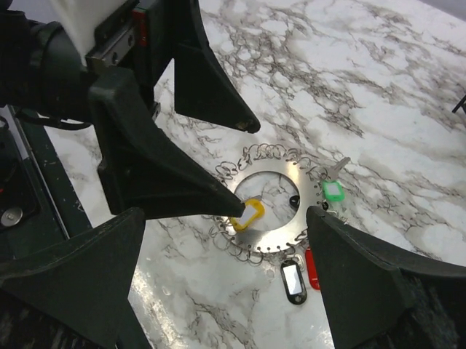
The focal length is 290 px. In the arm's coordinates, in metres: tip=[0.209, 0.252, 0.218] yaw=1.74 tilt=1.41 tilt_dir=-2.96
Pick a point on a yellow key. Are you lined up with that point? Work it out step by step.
Yellow key: at (255, 210)
Spot straight below the gripper: (247, 285)
Gap right in the picture ≈ 0.013 m
Gap up in the picture ≈ 0.089 m
Picture right, in the arm's axes = (cos(yaw), sin(yaw)) = (cos(1.74), sin(1.74)) = (-0.168, 0.986)
Picture up, in the arm's axes = (-sin(yaw), cos(yaw)) = (-0.986, -0.168)
Move = gap right · picture right + gap up · picture up = 0.013 · (-0.168, 0.986) + 0.089 · (-0.986, -0.168) = (-0.090, -0.002) m
Goal = tip + move = (0.209, 0.252) + (-0.090, -0.002) = (0.119, 0.250) m
Distance to move = √((-0.090)² + (-0.002)²) = 0.090 m
Lined up (within 0.02 m)? 0.090 ≥ 0.02, so no
